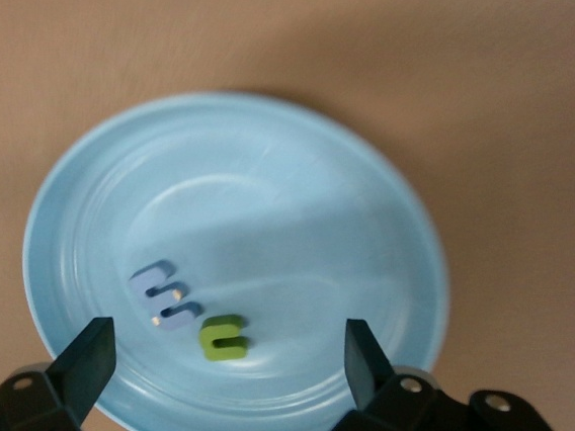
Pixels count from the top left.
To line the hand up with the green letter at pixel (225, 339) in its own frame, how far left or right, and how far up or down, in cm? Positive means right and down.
[-0.6, 2.2]
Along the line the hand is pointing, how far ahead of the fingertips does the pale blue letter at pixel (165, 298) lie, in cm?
4.0
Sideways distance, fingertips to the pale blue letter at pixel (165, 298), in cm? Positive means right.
-3.6
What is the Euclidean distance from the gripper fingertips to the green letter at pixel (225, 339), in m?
0.051
